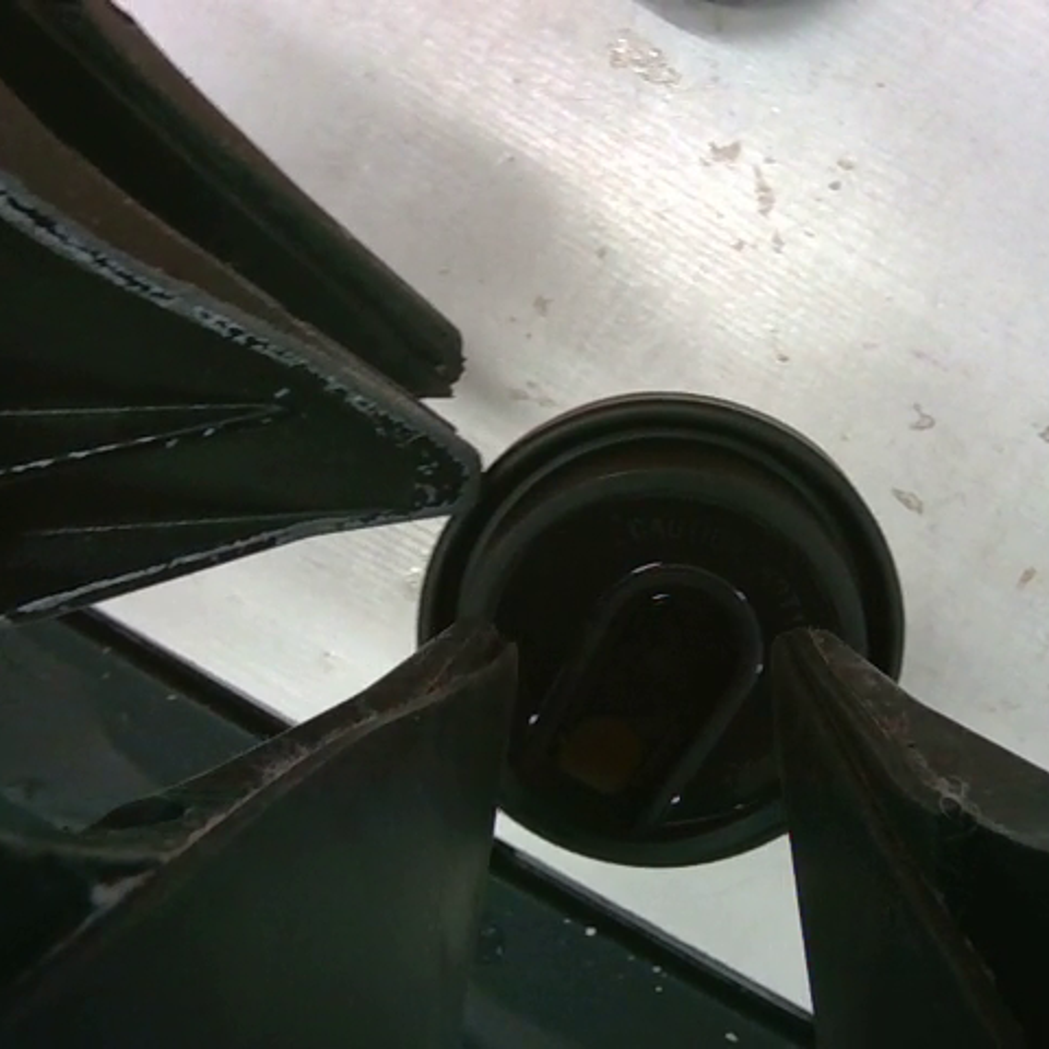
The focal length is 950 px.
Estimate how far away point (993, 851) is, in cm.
5.8
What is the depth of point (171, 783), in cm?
30.6
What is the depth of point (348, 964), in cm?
7.6
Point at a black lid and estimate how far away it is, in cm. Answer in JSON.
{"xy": [665, 536], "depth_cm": 15.7}
